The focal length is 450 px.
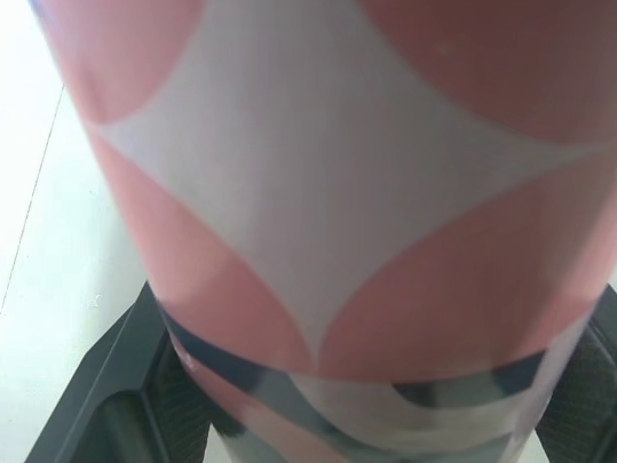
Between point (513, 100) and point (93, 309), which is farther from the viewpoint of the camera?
point (93, 309)

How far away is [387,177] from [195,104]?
0.020 m

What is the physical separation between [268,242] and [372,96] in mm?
19

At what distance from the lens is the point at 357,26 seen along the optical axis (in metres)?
0.037

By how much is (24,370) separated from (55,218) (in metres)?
0.049

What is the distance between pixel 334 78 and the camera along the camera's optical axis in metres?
0.040

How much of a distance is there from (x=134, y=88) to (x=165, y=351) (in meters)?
0.035

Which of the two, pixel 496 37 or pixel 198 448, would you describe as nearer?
pixel 496 37

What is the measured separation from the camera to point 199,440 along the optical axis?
69mm

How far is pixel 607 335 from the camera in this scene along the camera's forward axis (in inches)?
2.36

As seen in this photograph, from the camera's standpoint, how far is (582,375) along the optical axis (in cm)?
6.1

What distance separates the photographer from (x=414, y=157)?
0.042m

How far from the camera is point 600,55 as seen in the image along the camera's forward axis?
0.040m

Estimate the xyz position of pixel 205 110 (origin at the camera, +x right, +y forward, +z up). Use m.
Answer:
(-0.010, 0.044, 0.012)

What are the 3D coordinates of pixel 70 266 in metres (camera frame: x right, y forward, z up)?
(-0.076, 0.144, -0.011)

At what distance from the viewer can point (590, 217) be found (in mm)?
51

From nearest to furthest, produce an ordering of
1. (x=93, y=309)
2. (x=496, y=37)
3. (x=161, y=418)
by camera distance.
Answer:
(x=496, y=37) → (x=161, y=418) → (x=93, y=309)
